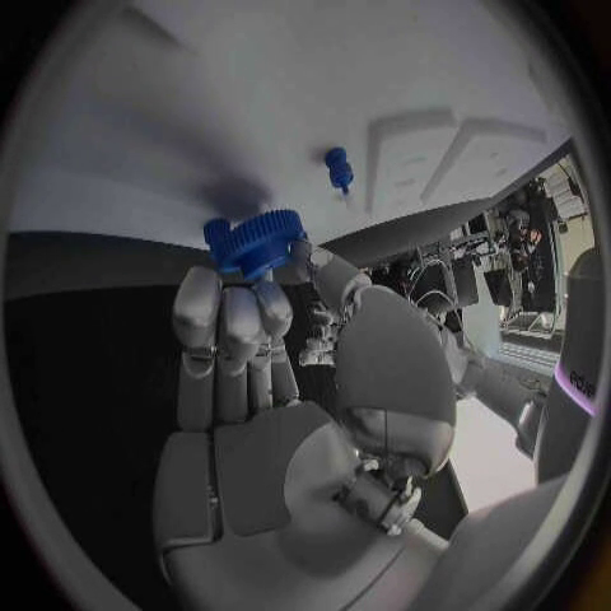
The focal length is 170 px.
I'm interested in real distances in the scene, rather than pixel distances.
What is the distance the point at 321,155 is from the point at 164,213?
0.101 m

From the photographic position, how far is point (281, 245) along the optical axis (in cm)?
10.6

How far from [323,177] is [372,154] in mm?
35

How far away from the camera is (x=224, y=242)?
9.7 cm

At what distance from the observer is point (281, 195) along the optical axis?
11.5cm

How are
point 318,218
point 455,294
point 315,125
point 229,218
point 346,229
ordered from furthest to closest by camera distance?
point 455,294
point 346,229
point 318,218
point 229,218
point 315,125

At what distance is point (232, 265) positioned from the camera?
108mm

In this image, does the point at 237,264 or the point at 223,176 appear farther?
the point at 237,264

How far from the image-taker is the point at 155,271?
0.522 feet

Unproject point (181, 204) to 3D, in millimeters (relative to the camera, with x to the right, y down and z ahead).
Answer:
(-74, -49, 83)

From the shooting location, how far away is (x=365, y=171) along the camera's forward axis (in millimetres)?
104

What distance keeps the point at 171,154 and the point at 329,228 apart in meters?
0.185

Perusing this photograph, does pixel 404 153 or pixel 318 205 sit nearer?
pixel 404 153

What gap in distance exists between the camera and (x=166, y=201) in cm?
7.4

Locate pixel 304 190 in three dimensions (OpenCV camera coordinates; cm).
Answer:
(0.2, -6.8, 11.7)

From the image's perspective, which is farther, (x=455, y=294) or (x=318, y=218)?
(x=455, y=294)

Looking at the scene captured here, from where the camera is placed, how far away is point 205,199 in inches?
3.51

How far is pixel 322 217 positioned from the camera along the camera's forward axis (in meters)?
0.171

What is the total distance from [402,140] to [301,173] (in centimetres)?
6.6

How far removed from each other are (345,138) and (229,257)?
8.7 centimetres

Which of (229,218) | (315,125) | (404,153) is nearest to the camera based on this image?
(315,125)

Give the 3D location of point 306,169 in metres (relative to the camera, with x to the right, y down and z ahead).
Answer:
(0.002, -0.067, 0.095)

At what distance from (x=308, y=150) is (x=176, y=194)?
77 millimetres
